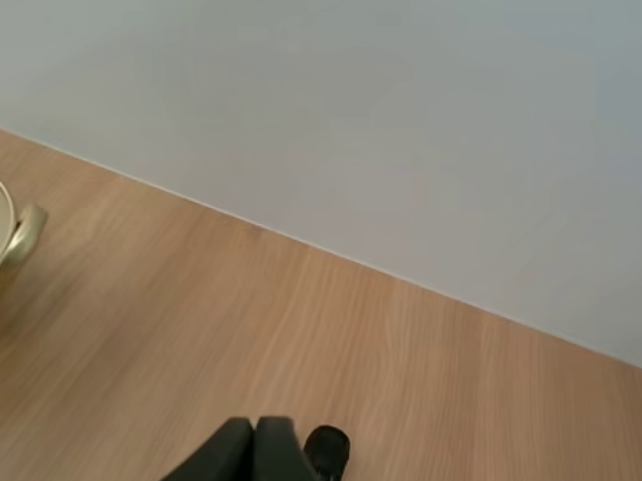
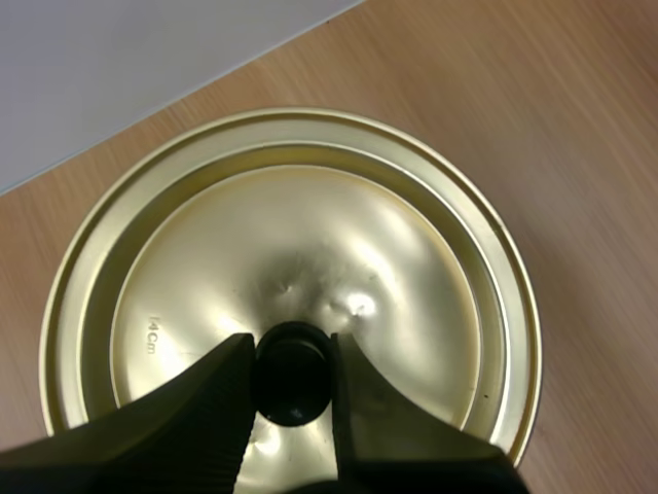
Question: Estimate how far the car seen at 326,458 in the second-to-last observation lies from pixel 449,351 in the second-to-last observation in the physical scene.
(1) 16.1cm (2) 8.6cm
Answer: (1) 16.1cm

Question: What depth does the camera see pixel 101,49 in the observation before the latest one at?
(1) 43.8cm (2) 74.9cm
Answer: (1) 43.8cm

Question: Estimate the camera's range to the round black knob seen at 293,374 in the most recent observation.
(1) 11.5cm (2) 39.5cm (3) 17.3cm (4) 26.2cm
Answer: (1) 11.5cm

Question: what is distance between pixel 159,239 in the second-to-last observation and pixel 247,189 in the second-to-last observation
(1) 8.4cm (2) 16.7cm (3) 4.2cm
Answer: (1) 8.4cm

